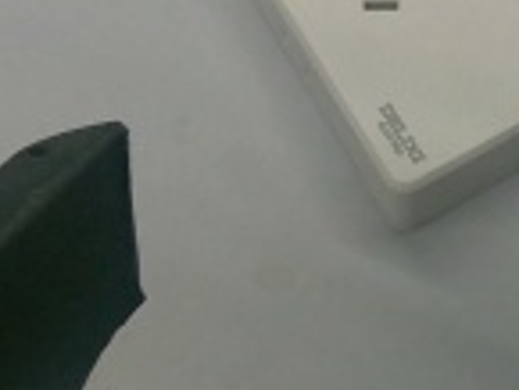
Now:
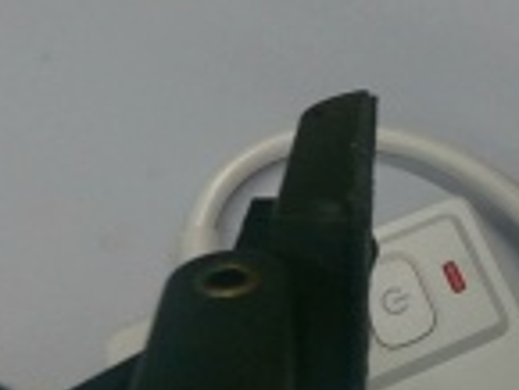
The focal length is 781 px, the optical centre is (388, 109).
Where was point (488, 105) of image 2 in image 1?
out of view
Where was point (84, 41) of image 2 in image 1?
out of view
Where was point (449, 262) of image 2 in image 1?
out of view
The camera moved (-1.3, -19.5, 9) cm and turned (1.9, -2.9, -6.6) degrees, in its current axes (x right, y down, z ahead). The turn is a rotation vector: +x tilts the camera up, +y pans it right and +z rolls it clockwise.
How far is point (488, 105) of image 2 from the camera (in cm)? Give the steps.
Same point in image 1: out of view, so can't triangulate
Depth by eye ~ 21.6 cm
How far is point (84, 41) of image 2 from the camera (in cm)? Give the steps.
Same point in image 1: out of view, so can't triangulate
Depth by eye ~ 22.9 cm
